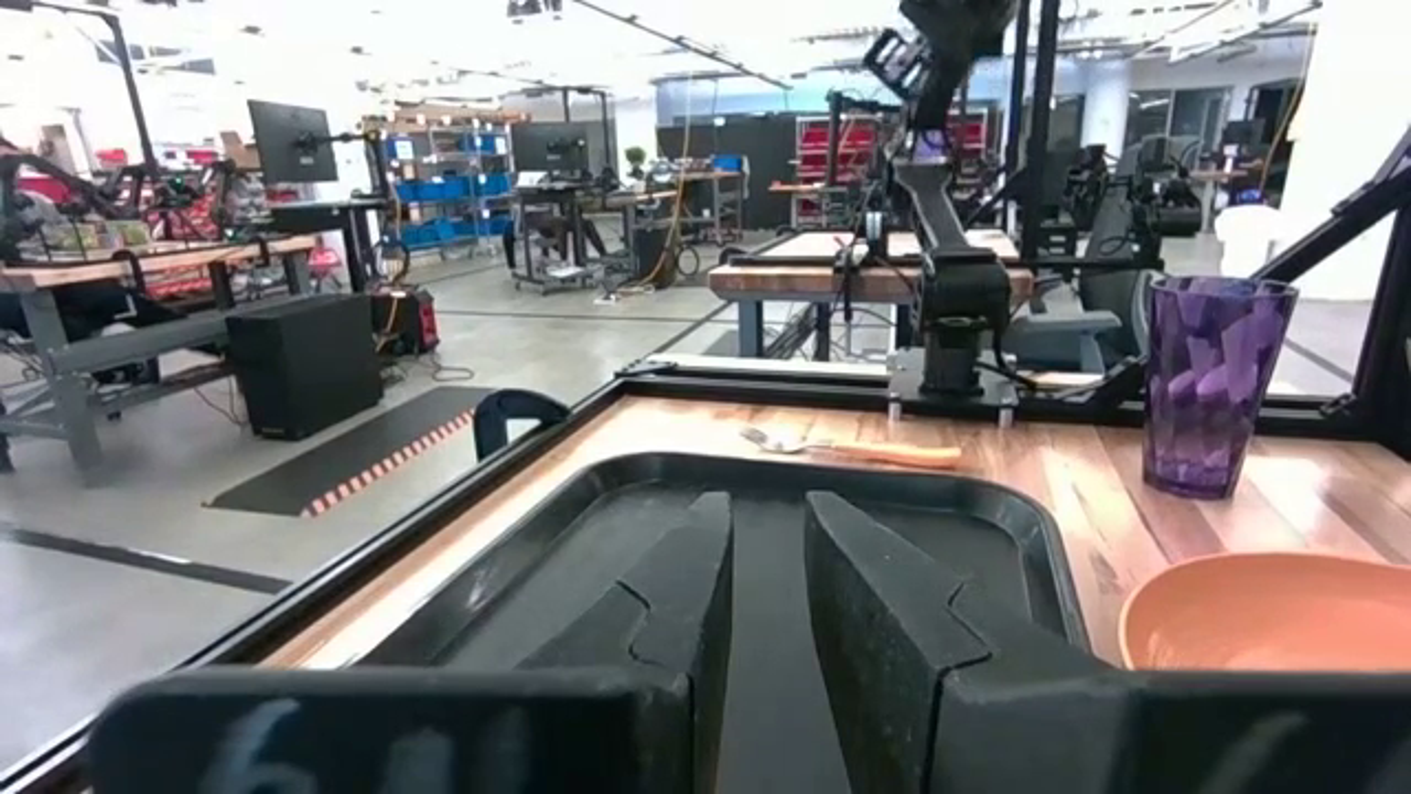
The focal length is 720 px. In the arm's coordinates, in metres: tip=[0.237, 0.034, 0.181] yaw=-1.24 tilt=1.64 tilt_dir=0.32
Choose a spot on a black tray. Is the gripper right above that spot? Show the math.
Black tray: pixel (977, 526)
Going straight down, the gripper lands: below the picture
Error right in the picture: about 0.176 m
Error up in the picture: about 0.370 m
Picture right, in the arm's axes = (cos(yaw), sin(yaw)) = (cos(-1.24), sin(-1.24)) = (0.325, -0.946)
Picture up, in the arm's axes = (-sin(yaw), cos(yaw)) = (0.946, 0.325)
Move = error right * picture right + error up * picture up = 0.176 * (0.325, -0.946) + 0.370 * (0.946, 0.325) = (0.407, -0.046) m
Target = tip + move = (0.237, 0.034) + (0.407, -0.046) = (0.644, -0.012) m
Length of the move = sqrt(0.407^2 + (-0.046)^2) = 0.410 m
Lined up (within 0.02 m)? 0.410 >= 0.02, so no
